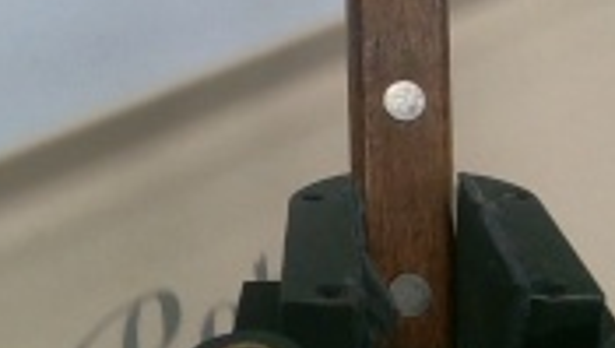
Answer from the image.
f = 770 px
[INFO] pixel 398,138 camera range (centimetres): 10
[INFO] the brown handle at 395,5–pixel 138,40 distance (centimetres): 10
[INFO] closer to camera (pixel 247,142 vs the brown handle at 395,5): brown handle at 395,5
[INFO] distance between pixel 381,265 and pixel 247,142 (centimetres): 8
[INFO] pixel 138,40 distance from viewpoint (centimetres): 19
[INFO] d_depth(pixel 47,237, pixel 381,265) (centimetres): 6
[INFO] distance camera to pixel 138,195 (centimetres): 16
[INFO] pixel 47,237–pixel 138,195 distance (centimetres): 2
